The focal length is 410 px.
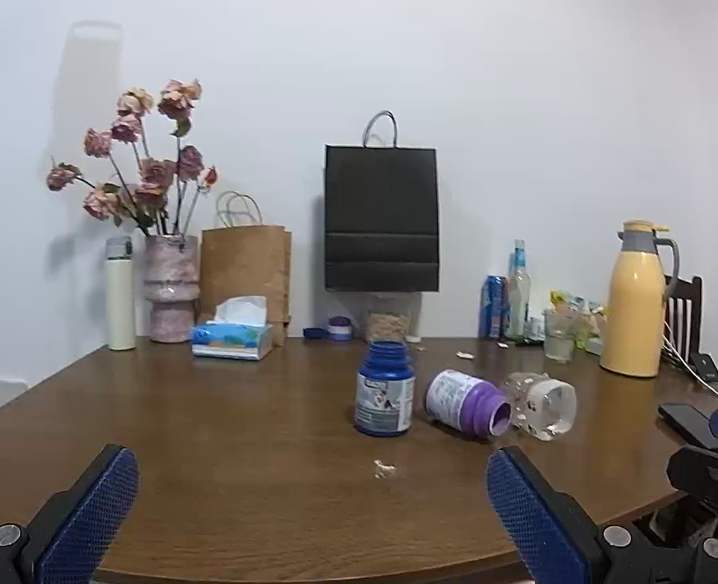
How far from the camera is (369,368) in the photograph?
1.420 feet

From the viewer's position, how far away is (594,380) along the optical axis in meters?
0.669

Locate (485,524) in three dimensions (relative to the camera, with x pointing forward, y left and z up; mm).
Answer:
(266, -101, -171)

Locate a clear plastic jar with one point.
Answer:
(543, 404)

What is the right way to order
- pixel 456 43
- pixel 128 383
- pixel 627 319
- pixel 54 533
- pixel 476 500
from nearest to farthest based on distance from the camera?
1. pixel 54 533
2. pixel 476 500
3. pixel 128 383
4. pixel 627 319
5. pixel 456 43

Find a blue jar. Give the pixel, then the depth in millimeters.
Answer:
(383, 389), 418 millimeters

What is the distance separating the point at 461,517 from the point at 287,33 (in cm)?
109.4

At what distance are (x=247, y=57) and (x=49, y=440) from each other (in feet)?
3.138

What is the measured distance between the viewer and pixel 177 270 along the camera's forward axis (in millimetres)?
811

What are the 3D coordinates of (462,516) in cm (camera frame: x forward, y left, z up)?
(27.9, -8.5, -17.0)

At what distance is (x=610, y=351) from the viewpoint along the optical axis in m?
0.729

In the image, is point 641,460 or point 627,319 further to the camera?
point 627,319

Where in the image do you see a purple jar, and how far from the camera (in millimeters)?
(466, 402), 417 millimeters

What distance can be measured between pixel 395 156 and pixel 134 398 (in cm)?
69.7

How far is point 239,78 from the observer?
0.907m

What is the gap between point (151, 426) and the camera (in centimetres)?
40.0

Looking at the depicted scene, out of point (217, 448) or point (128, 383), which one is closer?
point (217, 448)

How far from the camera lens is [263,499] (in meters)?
0.290

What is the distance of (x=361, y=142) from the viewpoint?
0.977 metres

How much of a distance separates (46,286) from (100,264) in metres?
0.181
